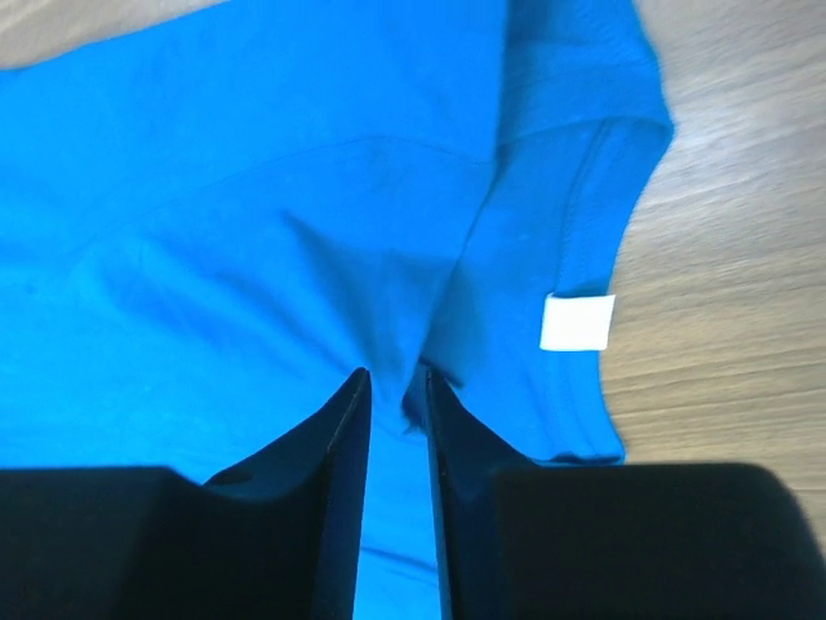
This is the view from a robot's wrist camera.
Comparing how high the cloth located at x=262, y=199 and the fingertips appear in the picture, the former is higher.
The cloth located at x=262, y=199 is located 3.7 in from the end effector's fingertips.
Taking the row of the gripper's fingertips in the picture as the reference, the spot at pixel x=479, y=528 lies below it.
